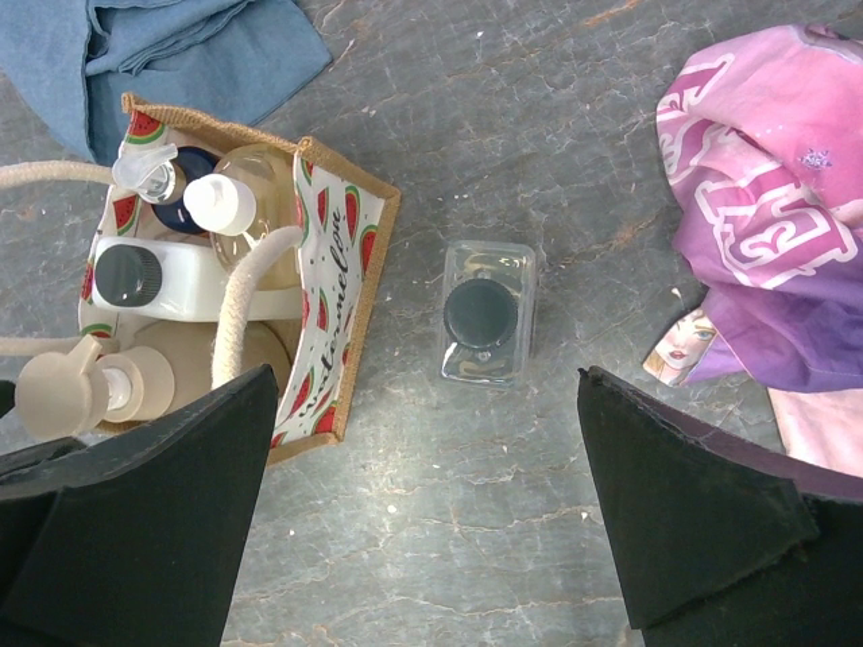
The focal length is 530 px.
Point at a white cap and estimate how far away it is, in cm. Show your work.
Position in the image: (220, 202)
Edge pixels: (209, 231), (230, 178)
Span in the image = √((230 - 209)² + (231 - 178)²) = 57 px
Real span ≈ 3.0 cm
Distance = focal length · real span / span in the image = 530 · 3.0 / 57 = 27.9 cm
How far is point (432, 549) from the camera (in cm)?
44.1
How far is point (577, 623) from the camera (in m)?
0.414
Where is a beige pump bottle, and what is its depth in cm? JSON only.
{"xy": [78, 390], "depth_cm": 26.9}
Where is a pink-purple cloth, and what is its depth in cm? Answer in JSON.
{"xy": [759, 124], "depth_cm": 31.3}
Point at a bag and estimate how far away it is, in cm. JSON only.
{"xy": [345, 208], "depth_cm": 37.9}
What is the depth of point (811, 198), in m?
0.330
